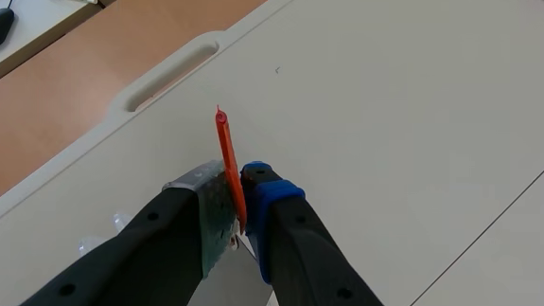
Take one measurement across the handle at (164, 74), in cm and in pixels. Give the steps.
True span ≈ 13.2 cm
Edges: (106, 117), (221, 34)
Apparent span = √((221 - 106)² + (117 - 34)²) = 142 px
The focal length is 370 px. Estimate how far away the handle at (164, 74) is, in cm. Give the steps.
Depth = focal length · true span / apparent span = 370 · 13.2 / 142 = 34.4 cm
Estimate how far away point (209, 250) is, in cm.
11.3
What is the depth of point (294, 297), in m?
0.079
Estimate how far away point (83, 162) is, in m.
0.315
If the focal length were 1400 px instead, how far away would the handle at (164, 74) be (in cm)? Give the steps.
Depth = focal length · true span / apparent span = 1400 · 13.2 / 142 = 130.1 cm
